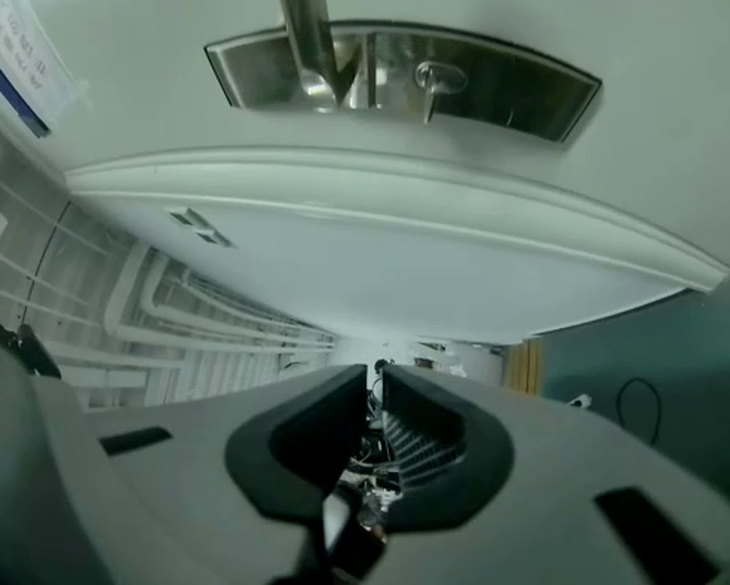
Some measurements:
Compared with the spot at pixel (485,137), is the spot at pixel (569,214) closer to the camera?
no
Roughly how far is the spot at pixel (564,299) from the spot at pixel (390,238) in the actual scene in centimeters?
about 55.4 cm
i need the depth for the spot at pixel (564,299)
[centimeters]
about 51.5 cm
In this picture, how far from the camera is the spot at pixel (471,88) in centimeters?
about 11.1 cm
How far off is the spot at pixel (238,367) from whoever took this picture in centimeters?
about 241.3 cm
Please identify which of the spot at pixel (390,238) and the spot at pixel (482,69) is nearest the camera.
the spot at pixel (482,69)
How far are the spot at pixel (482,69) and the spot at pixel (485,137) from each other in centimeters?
about 7.0 cm
